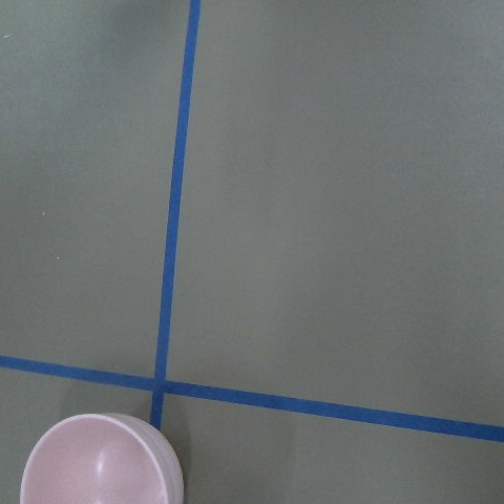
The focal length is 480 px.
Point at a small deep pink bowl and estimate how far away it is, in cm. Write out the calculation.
Pixel: (108, 457)
Edges: (28, 458), (176, 458)
Span in the image = 176 - 28 = 148 px
Actual span: about 10.6 cm
Distance from the camera = focal length * actual span / span in the image = 480 * 10.6 / 148 = 34.4 cm
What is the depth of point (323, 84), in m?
0.375
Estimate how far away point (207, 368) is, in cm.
37.9
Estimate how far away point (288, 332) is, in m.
0.365
